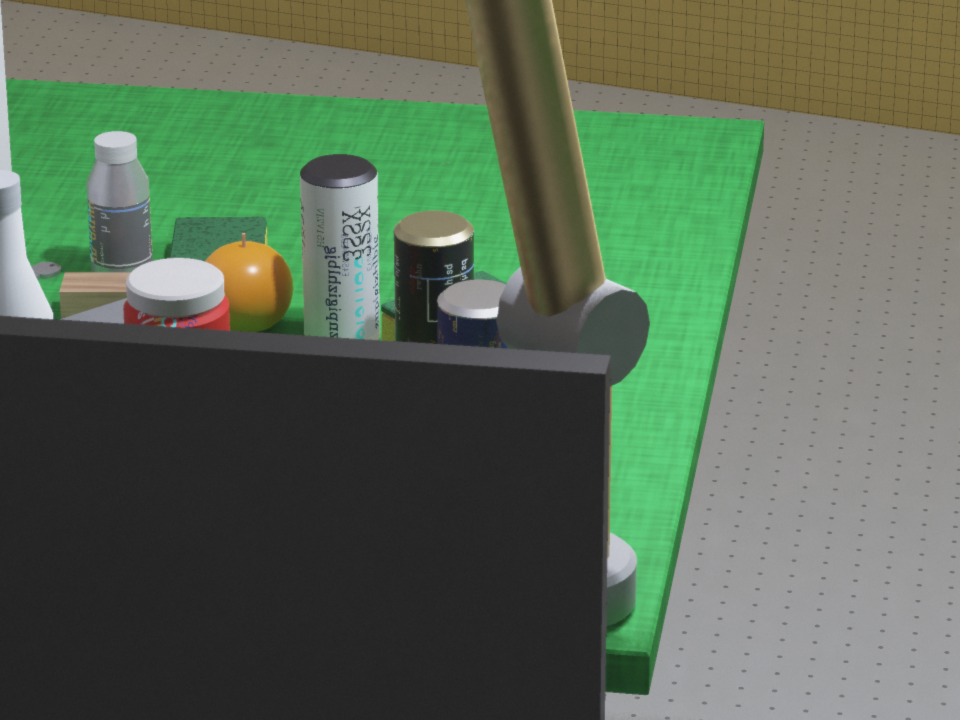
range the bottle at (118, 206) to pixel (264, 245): 0.12 m
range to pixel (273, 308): 2.44 m
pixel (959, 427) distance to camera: 4.36 m
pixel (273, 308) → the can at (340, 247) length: 0.08 m
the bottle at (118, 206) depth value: 2.51 m
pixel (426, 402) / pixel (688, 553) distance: 2.46 m
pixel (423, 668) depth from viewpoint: 1.70 m
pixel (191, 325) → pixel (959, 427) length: 2.32 m
